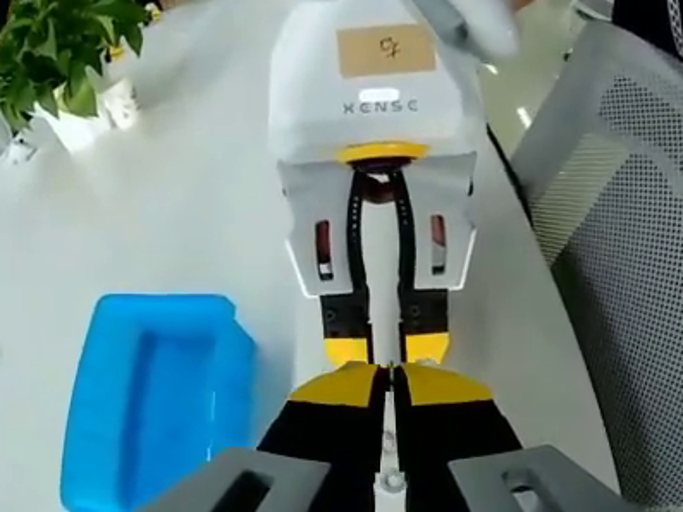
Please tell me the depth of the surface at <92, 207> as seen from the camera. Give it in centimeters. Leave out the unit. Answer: 39.0
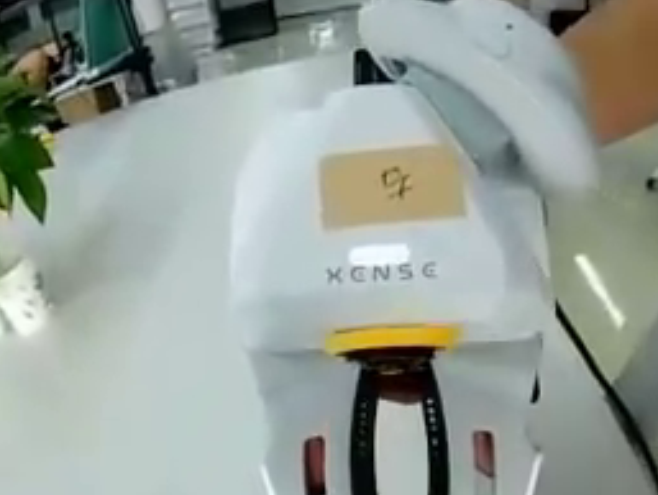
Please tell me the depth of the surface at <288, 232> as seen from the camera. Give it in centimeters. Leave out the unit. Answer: 9.7
